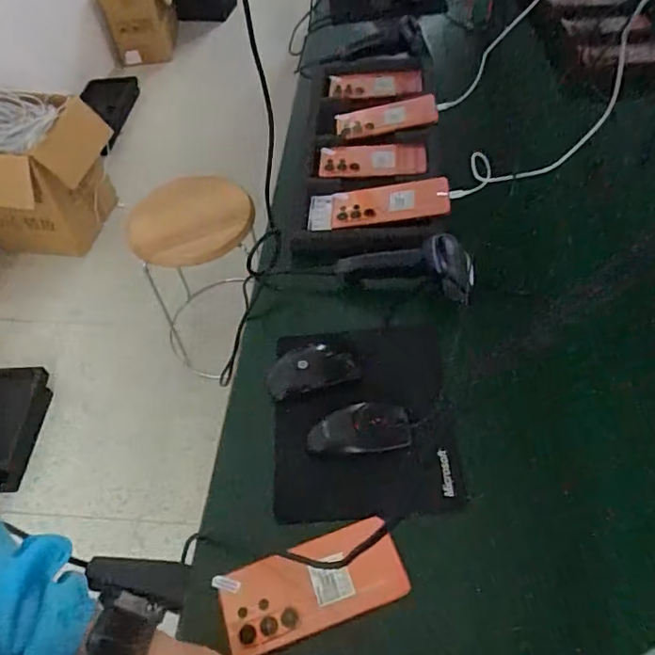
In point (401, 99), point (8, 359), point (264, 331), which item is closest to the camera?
point (264, 331)

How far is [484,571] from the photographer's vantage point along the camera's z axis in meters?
0.520

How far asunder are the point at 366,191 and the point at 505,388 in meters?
0.385

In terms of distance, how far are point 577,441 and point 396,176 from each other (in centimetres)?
47.3

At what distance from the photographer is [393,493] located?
57.4cm

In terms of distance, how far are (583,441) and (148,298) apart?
4.510ft

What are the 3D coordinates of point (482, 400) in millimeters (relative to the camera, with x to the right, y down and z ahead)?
(168, 79, 608)

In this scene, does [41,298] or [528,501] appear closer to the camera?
[528,501]

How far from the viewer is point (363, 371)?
2.114 ft

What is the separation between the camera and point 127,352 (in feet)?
5.174

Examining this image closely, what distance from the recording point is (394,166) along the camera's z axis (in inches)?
34.20

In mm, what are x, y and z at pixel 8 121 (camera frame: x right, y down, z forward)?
(-897, -579, 1575)

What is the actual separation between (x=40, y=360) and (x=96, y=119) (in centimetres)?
74.6

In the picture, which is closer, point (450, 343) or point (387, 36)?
point (450, 343)

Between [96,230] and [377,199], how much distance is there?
1269 mm

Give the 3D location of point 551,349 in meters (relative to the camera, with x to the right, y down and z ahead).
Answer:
(0.244, 0.024, 0.608)

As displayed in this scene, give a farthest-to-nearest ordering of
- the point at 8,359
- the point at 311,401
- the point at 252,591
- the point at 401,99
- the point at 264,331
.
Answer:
the point at 8,359 > the point at 401,99 > the point at 264,331 > the point at 311,401 > the point at 252,591

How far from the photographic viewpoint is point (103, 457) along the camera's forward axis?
1.405 metres

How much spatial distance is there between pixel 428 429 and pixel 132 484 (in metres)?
0.992

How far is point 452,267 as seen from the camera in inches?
27.44

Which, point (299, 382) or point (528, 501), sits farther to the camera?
point (299, 382)

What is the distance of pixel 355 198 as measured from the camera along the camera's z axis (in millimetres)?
842

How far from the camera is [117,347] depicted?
5.204 feet
